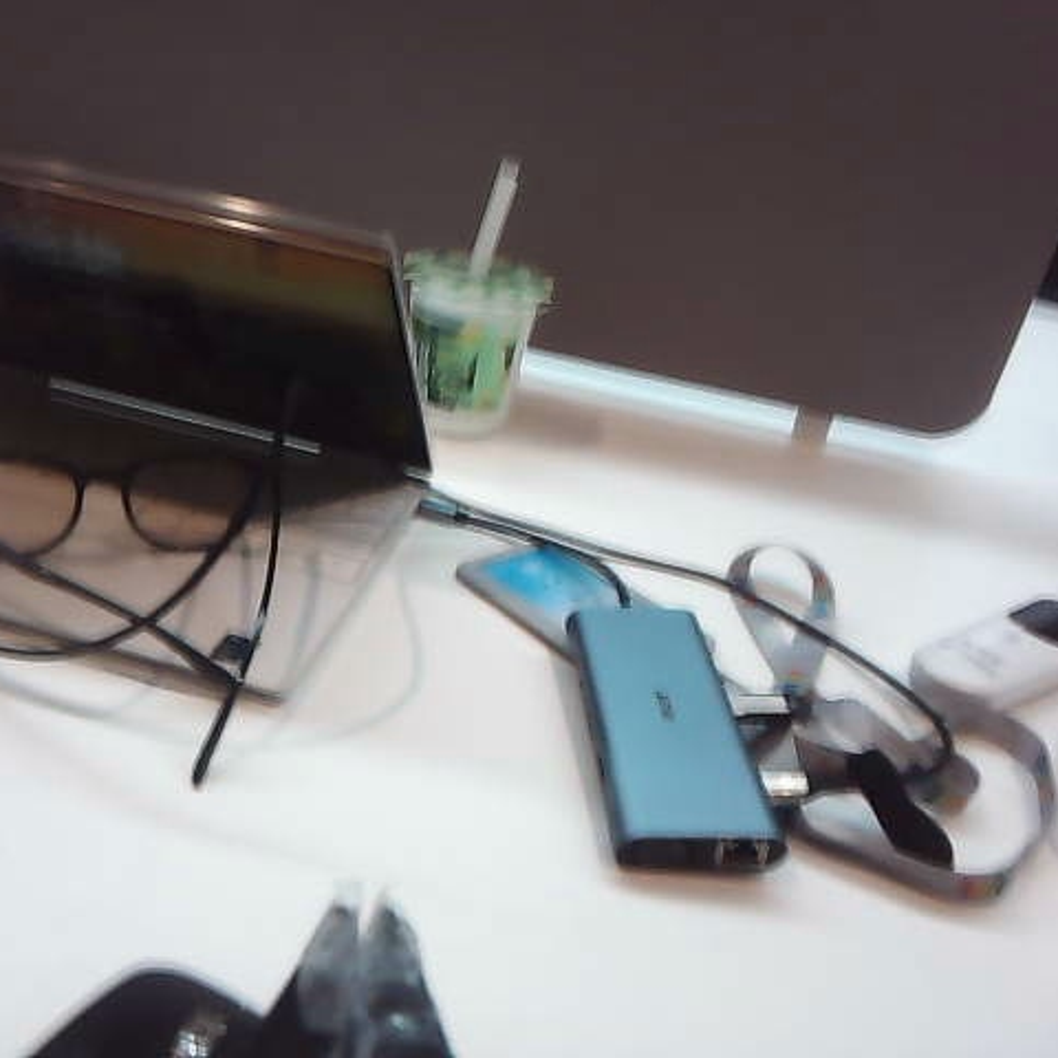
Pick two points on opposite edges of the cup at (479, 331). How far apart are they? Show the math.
True span ≈ 9.4 cm
Endpoints: (479, 276), (479, 433)
Apparent span = 433 − 276 = 157 px
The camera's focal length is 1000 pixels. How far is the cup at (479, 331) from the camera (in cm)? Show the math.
Depth = focal length × true span / apparent span = 1000 × 9.4 / 157 = 59.9 cm
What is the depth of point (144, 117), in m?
0.709
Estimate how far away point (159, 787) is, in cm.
32.5
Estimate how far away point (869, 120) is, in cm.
60.8
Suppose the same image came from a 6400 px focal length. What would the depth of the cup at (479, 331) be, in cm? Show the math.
Depth = focal length × true span / apparent span = 6400 × 9.4 / 157 = 383.2 cm
